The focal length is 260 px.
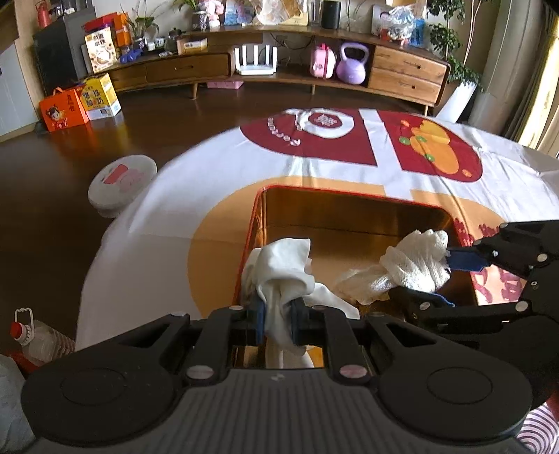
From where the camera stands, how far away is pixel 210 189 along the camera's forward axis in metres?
0.302

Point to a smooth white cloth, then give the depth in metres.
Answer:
(283,269), 0.130 metres

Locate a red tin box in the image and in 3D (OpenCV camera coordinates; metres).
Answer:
(349, 201), at (0.064, -0.028, 0.224)

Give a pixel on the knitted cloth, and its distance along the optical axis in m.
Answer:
(416,262), 0.171 m

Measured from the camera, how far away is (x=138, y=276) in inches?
8.98

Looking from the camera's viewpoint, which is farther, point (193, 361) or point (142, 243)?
point (142, 243)

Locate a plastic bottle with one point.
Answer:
[38, 342]

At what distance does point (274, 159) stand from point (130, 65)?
1650 mm

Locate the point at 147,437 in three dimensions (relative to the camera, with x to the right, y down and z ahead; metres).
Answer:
(-0.026, 0.041, 0.036)

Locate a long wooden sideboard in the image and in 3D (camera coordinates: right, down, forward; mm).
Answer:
(402, 70), at (750, -974, 1212)

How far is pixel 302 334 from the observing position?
98mm

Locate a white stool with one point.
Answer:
(121,182)

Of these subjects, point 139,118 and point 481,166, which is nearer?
point 481,166

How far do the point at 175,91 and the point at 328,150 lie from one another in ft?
5.663

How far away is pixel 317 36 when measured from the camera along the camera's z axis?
4.193 feet

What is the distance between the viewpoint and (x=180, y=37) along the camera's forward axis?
45.83 inches

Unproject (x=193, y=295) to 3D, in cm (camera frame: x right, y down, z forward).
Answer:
(-7.4, 5.5, 21.9)

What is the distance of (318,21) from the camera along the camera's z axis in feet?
4.116

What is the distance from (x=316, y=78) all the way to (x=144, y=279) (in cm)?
156.3

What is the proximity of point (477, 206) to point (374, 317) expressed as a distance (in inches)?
13.56

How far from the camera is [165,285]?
224 mm

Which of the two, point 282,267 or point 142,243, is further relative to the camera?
point 142,243

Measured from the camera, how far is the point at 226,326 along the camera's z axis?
83 millimetres
